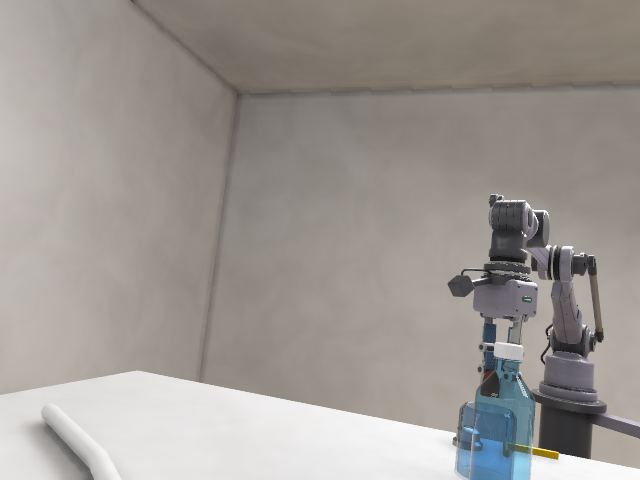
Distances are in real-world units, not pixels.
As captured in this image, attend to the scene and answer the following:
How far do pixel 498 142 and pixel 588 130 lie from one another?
1.607ft

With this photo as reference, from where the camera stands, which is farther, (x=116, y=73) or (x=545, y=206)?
(x=545, y=206)

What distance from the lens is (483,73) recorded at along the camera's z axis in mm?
2865

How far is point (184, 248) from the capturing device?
10.259ft

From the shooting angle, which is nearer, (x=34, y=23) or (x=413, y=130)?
(x=34, y=23)

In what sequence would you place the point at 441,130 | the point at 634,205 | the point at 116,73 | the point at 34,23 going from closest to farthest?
the point at 34,23 → the point at 116,73 → the point at 634,205 → the point at 441,130

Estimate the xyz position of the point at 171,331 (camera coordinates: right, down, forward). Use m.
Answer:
(-0.928, 0.572, 3.062)

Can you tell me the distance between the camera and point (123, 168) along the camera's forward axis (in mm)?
2560

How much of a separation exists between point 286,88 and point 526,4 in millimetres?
1686

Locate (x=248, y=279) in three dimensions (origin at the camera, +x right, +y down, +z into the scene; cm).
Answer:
(-49.4, 27.3, 338.5)

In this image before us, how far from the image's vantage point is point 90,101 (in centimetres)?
232.0

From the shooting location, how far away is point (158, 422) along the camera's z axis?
748 mm

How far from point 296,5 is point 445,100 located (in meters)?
1.193

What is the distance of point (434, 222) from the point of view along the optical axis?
119.52 inches

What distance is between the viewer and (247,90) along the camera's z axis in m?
3.526

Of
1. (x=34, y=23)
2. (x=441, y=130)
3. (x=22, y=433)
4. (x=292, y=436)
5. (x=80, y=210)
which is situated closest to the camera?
(x=22, y=433)

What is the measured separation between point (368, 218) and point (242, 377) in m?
1.361

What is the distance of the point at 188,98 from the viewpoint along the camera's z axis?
9.998 feet

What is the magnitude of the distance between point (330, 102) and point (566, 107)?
1.469 metres

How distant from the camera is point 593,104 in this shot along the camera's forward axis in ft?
9.310

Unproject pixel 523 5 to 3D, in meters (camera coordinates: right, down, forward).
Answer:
(0.909, -1.047, 2.188)

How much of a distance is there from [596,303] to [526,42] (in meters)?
1.825

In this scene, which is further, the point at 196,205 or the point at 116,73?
the point at 196,205
